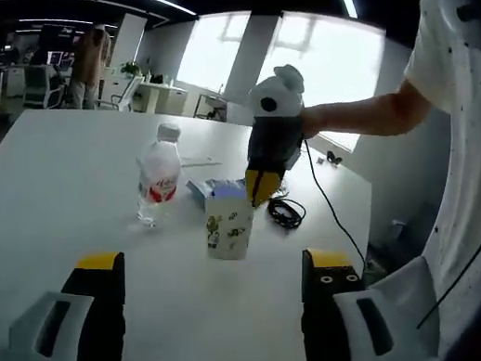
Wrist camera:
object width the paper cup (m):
0.055
